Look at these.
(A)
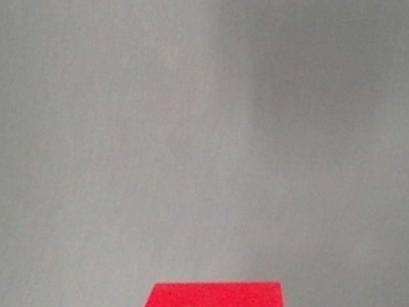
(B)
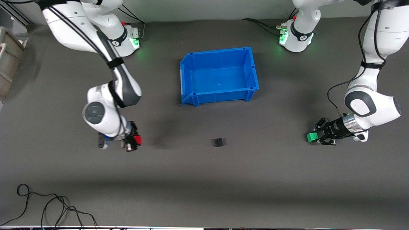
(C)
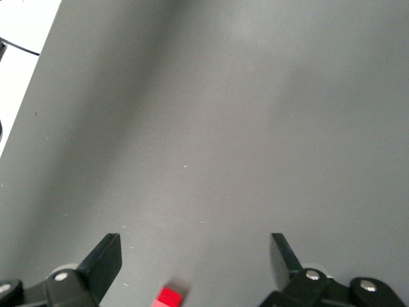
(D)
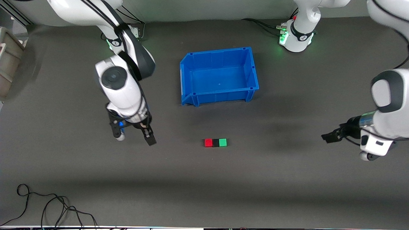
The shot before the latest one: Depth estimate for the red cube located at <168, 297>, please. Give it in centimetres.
Around 41.6 cm.
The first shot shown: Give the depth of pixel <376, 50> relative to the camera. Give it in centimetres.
Around 24.3 cm.
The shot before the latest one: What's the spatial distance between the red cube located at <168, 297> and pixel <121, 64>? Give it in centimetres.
Around 38.7 cm.
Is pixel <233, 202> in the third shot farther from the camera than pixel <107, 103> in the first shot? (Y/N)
Y.
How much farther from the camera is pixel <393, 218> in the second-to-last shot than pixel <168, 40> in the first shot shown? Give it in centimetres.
11.0 cm.
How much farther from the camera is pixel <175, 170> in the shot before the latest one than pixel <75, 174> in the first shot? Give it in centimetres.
14.0 cm.
